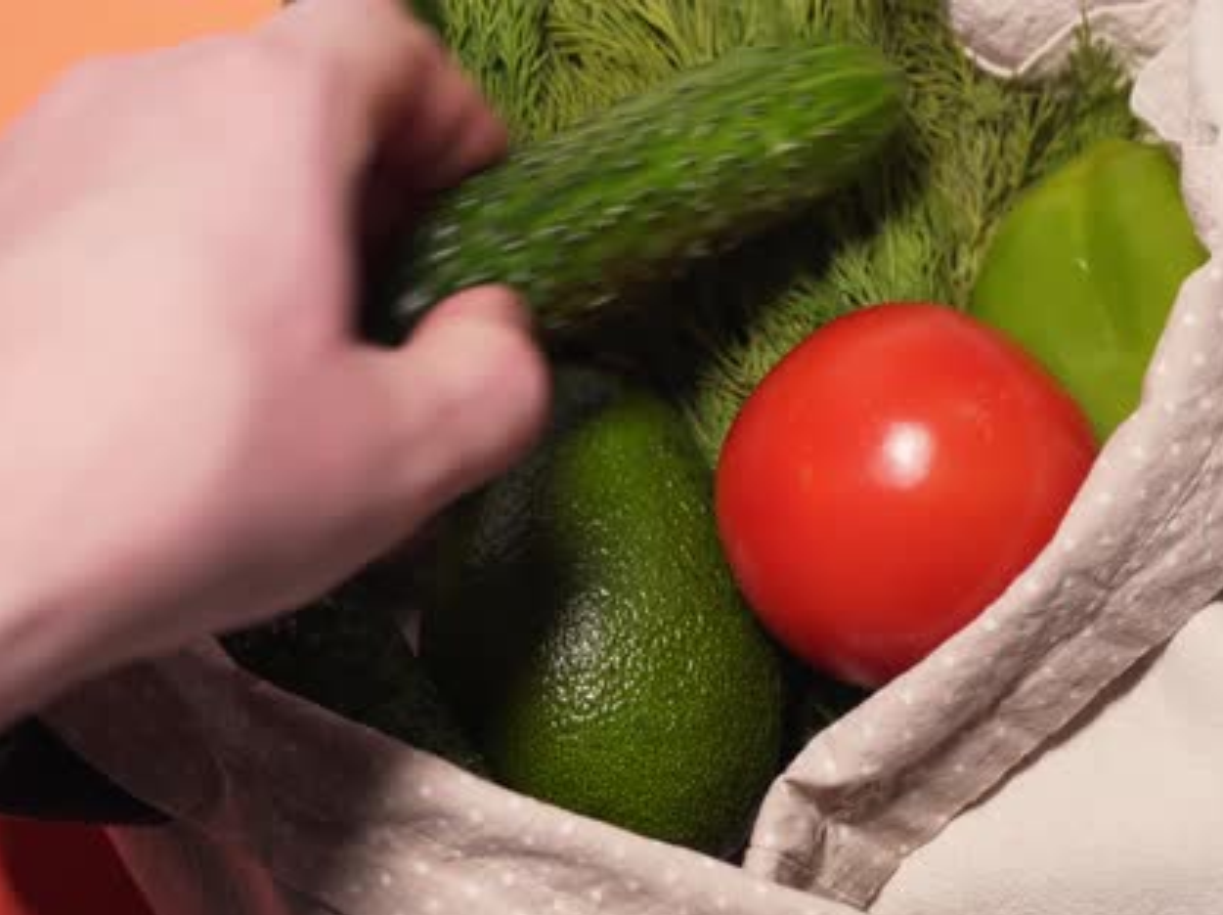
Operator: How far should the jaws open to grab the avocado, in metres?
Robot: 0.061 m.
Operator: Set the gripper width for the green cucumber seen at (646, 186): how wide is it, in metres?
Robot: 0.033 m.
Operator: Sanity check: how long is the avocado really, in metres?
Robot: 0.095 m.
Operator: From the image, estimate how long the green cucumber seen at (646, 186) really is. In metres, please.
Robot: 0.115 m.
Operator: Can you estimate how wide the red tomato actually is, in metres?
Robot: 0.073 m.
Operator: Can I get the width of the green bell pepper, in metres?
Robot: 0.053 m.
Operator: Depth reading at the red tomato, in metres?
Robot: 0.505 m.
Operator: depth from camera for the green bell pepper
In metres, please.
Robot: 0.545 m.
